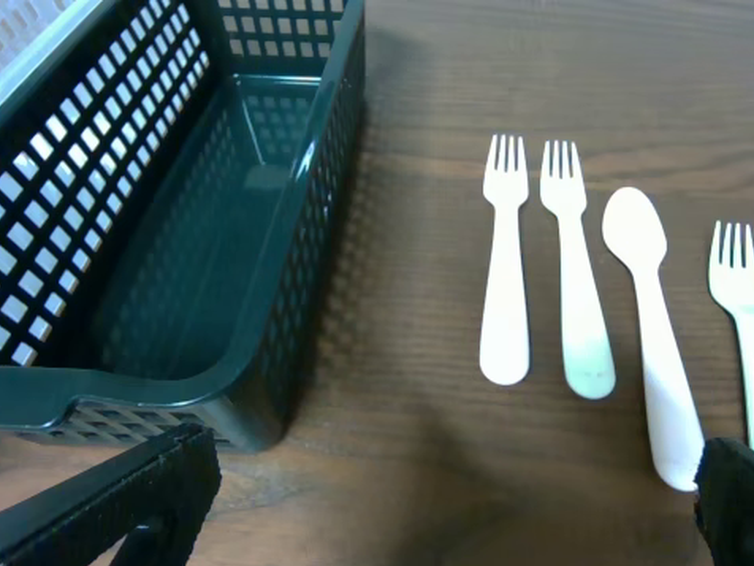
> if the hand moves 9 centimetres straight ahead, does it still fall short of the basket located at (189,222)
Yes
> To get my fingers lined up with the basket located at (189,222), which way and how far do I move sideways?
Roughly 145 millimetres left.
